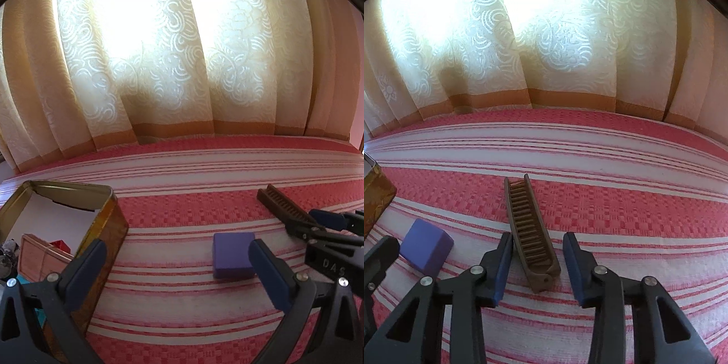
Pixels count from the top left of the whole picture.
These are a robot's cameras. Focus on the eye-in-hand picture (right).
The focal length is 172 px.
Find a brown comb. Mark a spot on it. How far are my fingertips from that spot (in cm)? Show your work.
Where the fingertips would meet: pixel (538, 240), depth ≈ 12.9 cm
Brown comb: pixel (531, 238), depth ≈ 11.2 cm
Forward = object depth − fingertip depth = 11.2 − 12.9 = -1.7 cm
Right of the fingertips ≈ -0.5 cm
Down from the fingertips ≈ -0.6 cm
Distance = √(forward² + right² + down²) = √((-1.7)² + (-0.5)² + (-0.6)²) = 1.9 cm
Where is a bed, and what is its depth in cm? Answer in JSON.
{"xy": [619, 202], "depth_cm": 14.7}
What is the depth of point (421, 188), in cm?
17.8
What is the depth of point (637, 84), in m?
0.21
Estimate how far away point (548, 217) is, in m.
0.14
